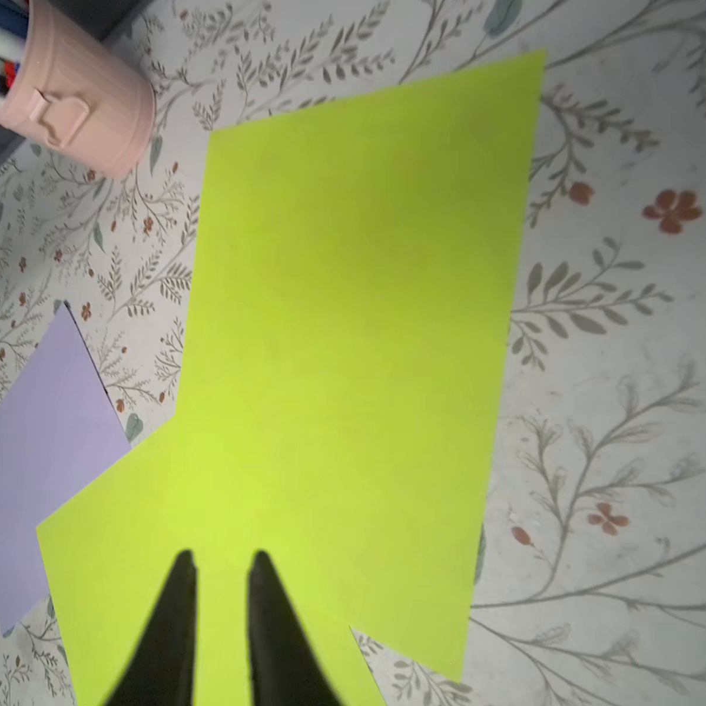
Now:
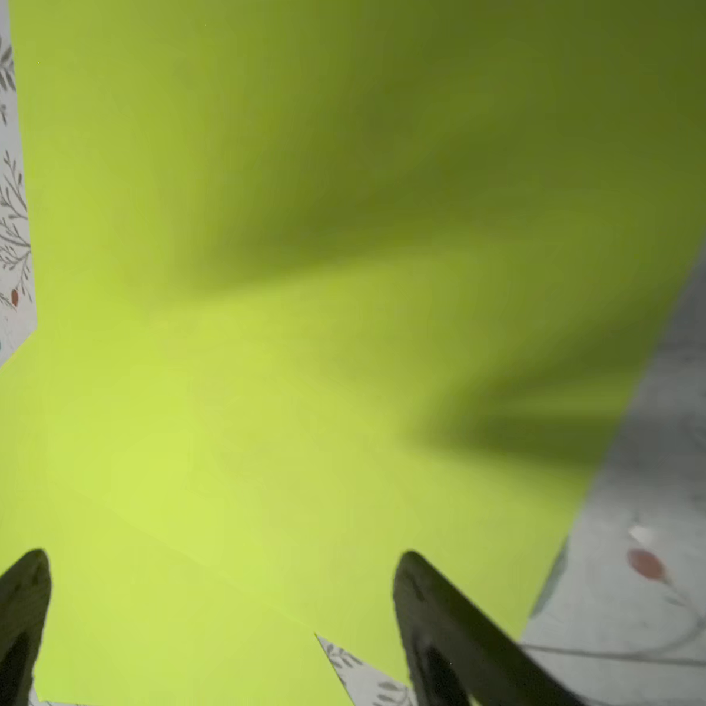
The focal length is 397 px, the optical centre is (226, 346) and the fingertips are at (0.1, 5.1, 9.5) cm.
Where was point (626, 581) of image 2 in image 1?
[514, 548]
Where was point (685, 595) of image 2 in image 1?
[542, 552]
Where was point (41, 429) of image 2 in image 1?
[159, 488]
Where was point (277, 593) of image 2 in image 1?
[323, 598]
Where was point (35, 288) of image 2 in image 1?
[178, 391]
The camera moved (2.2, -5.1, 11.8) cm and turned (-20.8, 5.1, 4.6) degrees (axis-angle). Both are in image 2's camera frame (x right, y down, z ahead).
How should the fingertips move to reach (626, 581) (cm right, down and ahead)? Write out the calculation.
In image 1: (514, 548)
Lens distortion: small
Corrected for the turn = (514, 548) rotated by (20.8, -5.1, -4.6) degrees = (448, 365)
Shift in y = 365 - 581 = -216 px
Pixels from centre = 365 - 346 = 19 px
Depth = (focal length * move down - pixels from centre * move ahead) / shift = (397 * (-5.1) - 19 * 11.8) / (-216) = (-2024.7 - 224.2) / (-216) = -2248.9 / (-216) = 10.4 cm
Right of the camera: about 10.5 cm
Down from the camera: about 5.8 cm
From the fingertips = (right, down, depth) - fingertips = (10.5, 5.8, 10.4) - (0.1, 5.1, 9.5) = (10.4, 0.7, 0.9) cm
Is that point where the fingertips would close? no
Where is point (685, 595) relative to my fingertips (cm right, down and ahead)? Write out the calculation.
In image 1: (542, 552)
Lens distortion: small
Corrected for the turn = (542, 552) rotated by (20.8, -5.1, -4.6) degrees = (470, 365)
Shift in y = 365 - 595 = -230 px
Pixels from centre = 365 - 346 = 19 px
Depth = (focal length * move down - pixels from centre * move ahead) / shift = (397 * (-5.1) - 19 * 11.8) / (-230) = (-2024.7 - 224.2) / (-230) = -2248.9 / (-230) = 9.8 cm
Right of the camera: about 11.4 cm
Down from the camera: about 5.7 cm
From the fingertips = (right, down, depth) - fingertips = (11.4, 5.7, 9.8) - (0.1, 5.1, 9.5) = (11.3, 0.6, 0.3) cm
Is that point where the fingertips would close? no
